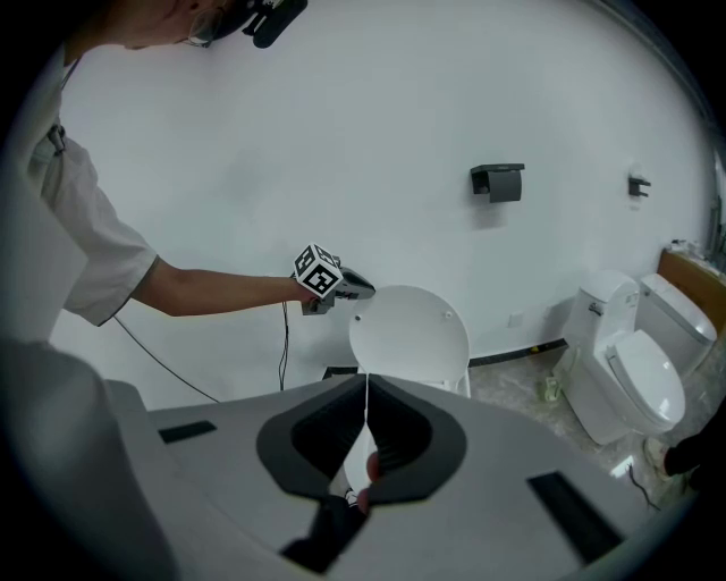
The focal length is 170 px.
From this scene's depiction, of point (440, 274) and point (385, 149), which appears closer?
point (385, 149)

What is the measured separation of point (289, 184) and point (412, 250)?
602 mm

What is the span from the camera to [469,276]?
70.1 centimetres

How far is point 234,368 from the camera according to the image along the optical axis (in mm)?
563

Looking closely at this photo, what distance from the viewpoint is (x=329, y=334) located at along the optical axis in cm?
102.5

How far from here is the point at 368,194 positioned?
0.620 meters

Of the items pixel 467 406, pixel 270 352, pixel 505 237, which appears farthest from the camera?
pixel 270 352

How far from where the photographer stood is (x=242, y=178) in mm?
638

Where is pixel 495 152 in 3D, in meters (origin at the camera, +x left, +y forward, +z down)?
(-0.482, 0.445, -0.518)

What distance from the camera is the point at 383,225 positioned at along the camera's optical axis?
668mm

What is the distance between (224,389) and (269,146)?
3.345 feet

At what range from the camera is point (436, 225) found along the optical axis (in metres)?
0.630

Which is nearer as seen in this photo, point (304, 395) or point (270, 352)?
point (304, 395)

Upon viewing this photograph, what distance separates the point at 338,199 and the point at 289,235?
0.974 feet

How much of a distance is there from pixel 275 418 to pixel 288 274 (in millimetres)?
904

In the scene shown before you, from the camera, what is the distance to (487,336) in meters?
0.834

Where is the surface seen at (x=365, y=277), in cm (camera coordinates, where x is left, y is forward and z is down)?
(0.2, 79.5, -6.2)

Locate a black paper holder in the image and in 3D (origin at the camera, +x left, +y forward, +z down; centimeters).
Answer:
[497,183], at (-43.5, 43.2, -35.8)
